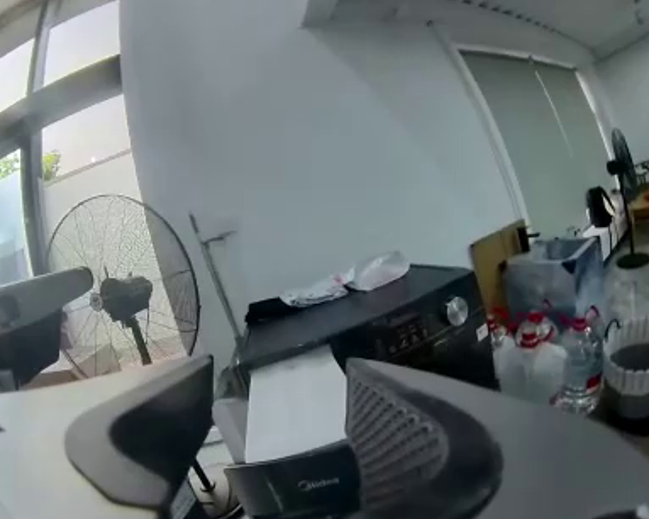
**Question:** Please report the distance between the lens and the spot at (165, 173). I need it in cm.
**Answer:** 106.9 cm

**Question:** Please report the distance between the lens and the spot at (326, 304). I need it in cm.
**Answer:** 75.5 cm

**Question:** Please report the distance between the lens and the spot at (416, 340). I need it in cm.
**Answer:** 54.6 cm

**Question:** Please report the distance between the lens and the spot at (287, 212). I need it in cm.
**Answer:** 123.4 cm

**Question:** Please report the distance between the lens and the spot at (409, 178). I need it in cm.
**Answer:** 143.3 cm

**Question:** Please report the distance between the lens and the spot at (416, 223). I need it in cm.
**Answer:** 143.8 cm

